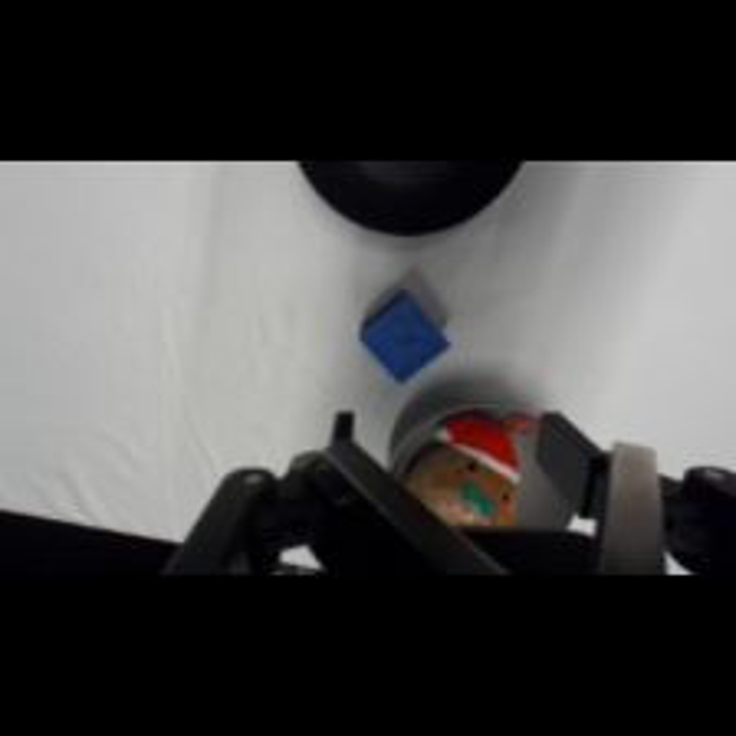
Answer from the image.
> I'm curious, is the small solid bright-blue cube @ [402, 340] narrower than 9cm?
Yep.
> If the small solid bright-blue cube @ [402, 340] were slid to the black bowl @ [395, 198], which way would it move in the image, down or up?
up
